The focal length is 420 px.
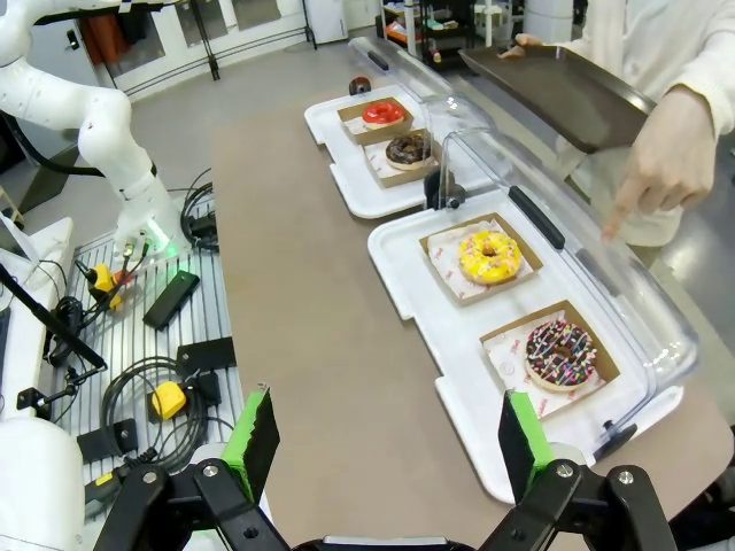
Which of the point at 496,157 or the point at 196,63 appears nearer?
the point at 496,157

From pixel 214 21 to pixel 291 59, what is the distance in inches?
33.58

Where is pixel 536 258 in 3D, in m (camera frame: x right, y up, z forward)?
(0.246, 0.038, 0.575)

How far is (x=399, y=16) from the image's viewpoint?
2.92m

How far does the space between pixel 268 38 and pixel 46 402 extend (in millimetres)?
3854

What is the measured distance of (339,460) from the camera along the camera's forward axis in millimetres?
467

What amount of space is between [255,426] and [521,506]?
0.08m

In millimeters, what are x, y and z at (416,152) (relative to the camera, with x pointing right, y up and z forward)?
(91, 256, 774)

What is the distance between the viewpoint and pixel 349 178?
78.0 centimetres

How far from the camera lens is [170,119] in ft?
9.66

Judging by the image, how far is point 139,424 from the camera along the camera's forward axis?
0.67 meters

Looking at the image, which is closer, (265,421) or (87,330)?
(265,421)

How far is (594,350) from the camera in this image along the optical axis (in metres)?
0.47

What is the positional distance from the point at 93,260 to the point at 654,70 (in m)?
1.34

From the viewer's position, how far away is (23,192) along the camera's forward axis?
2.89 meters

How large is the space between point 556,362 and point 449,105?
40.6 cm

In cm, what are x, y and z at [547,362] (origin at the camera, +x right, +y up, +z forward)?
(21.3, -9.3, 46.2)

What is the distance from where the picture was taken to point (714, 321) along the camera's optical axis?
138.5 centimetres

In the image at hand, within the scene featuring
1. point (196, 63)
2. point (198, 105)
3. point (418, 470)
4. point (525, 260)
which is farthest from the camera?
point (196, 63)

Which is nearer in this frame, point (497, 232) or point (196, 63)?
point (497, 232)

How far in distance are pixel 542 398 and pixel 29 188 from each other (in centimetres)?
431.4

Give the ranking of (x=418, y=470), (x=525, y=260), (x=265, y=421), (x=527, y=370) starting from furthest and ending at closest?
(x=525, y=260) → (x=527, y=370) → (x=418, y=470) → (x=265, y=421)

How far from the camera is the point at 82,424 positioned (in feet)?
2.20
